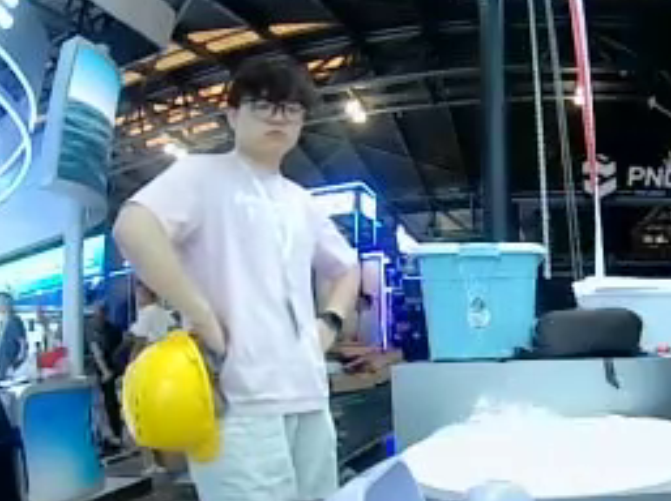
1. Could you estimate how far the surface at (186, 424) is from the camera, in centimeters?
87.8cm
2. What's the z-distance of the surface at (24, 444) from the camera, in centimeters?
256.1cm
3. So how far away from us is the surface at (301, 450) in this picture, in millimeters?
1046mm
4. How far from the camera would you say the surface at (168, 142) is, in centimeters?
599.5cm
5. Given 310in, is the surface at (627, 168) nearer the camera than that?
yes
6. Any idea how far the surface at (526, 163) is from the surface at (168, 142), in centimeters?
382.0cm
